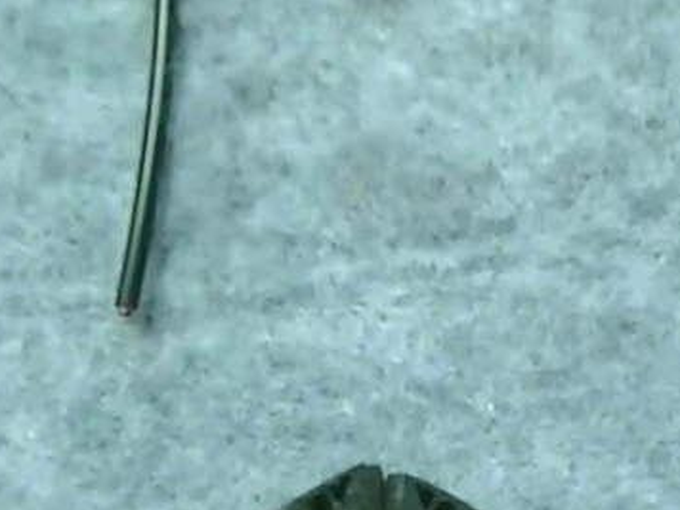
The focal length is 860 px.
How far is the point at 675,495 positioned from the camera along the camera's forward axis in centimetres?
11.8

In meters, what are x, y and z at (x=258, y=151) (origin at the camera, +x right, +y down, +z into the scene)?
(-0.012, -0.016, 0.140)

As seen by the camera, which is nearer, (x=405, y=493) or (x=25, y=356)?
(x=405, y=493)

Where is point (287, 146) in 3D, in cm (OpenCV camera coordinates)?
(-0.8, -1.7, 13.9)

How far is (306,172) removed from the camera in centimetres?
13.8

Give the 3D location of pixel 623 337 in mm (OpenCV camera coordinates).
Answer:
(42, 12, 124)

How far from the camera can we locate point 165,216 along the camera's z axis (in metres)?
0.14

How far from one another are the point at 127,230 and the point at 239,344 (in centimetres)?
2.6

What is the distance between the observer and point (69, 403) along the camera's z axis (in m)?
0.14

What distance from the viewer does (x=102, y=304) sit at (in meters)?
0.14

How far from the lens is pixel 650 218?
127mm

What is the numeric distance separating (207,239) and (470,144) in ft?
0.14

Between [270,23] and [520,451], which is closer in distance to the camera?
[520,451]

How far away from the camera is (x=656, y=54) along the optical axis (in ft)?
0.44

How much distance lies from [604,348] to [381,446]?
0.120 feet

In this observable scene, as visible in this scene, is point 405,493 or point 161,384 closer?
point 405,493

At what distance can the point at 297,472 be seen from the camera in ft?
0.42

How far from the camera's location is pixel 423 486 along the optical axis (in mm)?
113

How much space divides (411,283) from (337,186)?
19 millimetres

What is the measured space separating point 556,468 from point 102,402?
7.0 cm
